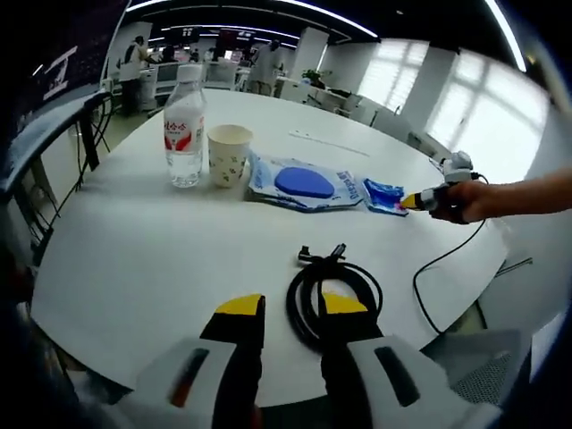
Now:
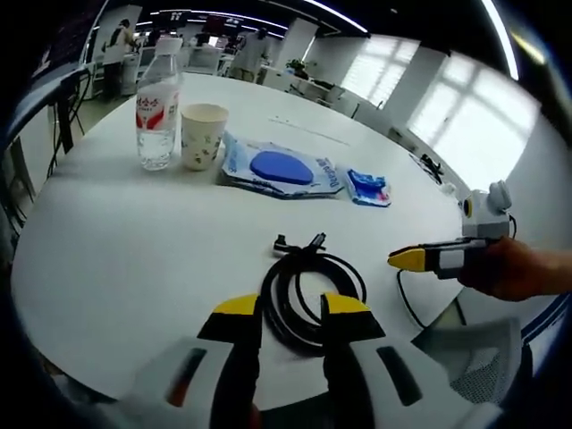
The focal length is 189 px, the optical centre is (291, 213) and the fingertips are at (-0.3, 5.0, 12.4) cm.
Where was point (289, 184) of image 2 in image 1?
[311, 198]
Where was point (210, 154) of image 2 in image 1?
[237, 172]
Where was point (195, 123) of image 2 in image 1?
[222, 146]
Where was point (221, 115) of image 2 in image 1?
[245, 137]
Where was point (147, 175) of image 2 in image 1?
[177, 192]
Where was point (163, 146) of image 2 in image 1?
[191, 165]
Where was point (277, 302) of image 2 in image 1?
[301, 308]
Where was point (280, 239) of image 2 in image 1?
[304, 249]
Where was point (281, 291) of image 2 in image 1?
[305, 298]
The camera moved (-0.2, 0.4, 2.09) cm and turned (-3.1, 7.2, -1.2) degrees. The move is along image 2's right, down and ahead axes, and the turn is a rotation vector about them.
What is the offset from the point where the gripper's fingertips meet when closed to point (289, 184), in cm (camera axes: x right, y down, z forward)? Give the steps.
Same point in image 1: (311, 198)
Lens distortion: small
With the camera's turn undone = (311, 198) rotated by (3.1, -7.2, 1.2) degrees = (288, 188)
Disparity in y = 188 − 184 = 4 px, too small to triangulate
Estimated depth ≈ 28.8 cm
Right of the camera = (x − centre x) × depth / focal length = (289 − 291) × 28.8 / 189 = -0.3 cm
Down from the camera = (y − centre y) × depth / focal length = (184 − 213) × 28.8 / 189 = -4.4 cm
Offset = (right, down, depth) − fingertips = (-0.3, -4.4, 28.8) − (-0.3, 5.0, 12.4) = (0.0, -9.4, 16.4) cm
Between the fingers? no
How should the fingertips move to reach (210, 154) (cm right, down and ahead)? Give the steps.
Same point in image 1: (237, 172)
Lens distortion: small
With the camera's turn undone = (237, 172) rotated by (3.1, -7.2, 1.2) degrees = (210, 158)
Disparity in y = 158 − 154 = 4 px, too small to triangulate
Estimated depth ≈ 22.8 cm
Right of the camera ≈ -10.9 cm
Down from the camera ≈ -7.9 cm
Offset = (right, down, depth) − fingertips = (-10.9, -7.9, 22.8) − (-0.3, 5.0, 12.4) = (-10.6, -12.9, 10.4) cm
Between the fingers? no
